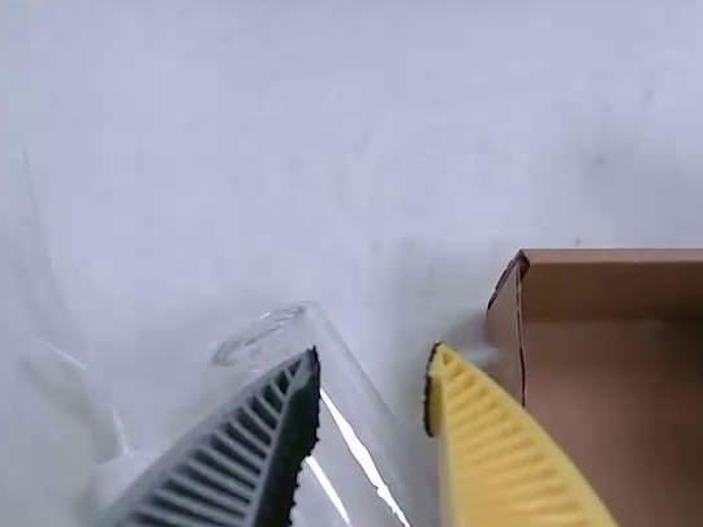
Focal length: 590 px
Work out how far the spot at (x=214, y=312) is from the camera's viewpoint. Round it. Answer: That's 0.23 m.
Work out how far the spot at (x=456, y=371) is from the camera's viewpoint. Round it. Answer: That's 0.13 m.
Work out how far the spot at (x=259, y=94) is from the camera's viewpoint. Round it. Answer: That's 0.29 m.
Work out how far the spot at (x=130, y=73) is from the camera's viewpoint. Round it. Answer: That's 0.30 m.
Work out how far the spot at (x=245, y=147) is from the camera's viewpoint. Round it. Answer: That's 0.27 m.
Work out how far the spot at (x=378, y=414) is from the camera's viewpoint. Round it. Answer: That's 0.21 m.
